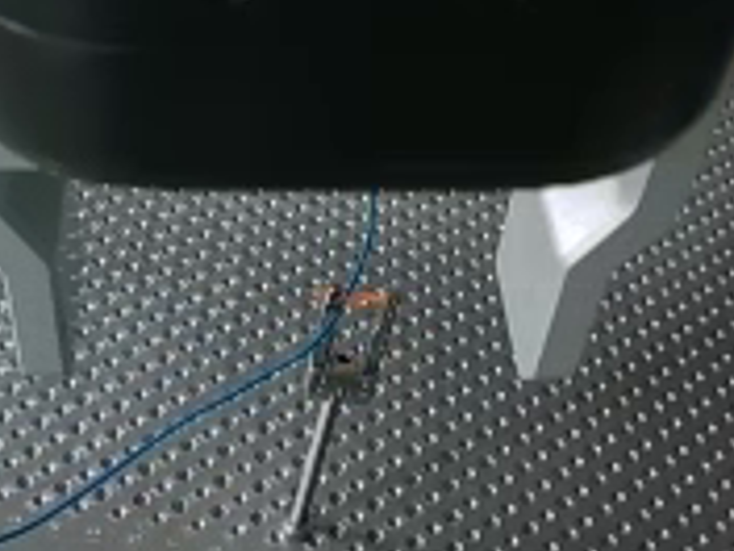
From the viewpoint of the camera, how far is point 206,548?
0.617 metres

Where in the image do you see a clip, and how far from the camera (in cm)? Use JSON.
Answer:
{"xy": [339, 361], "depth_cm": 56.1}

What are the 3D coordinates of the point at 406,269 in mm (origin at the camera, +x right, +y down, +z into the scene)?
(24, -4, 800)

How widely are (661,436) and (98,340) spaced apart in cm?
32.1

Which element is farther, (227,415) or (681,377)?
(681,377)

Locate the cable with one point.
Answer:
[98,482]

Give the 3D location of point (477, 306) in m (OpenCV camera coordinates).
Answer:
(0.067, 0.019, 0.787)

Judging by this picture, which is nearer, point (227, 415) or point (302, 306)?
point (227, 415)

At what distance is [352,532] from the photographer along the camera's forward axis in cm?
64.4

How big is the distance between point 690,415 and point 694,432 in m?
0.012

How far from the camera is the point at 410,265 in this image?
0.803 meters

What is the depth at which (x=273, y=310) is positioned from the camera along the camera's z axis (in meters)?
0.749

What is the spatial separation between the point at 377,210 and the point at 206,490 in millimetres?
259

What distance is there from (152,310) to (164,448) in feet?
0.336

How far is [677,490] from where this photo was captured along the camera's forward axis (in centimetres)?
71.0

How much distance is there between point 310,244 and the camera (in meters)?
0.801

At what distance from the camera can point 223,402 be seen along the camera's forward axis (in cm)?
68.8

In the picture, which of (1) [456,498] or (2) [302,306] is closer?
(1) [456,498]

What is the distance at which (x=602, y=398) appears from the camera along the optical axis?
751 millimetres
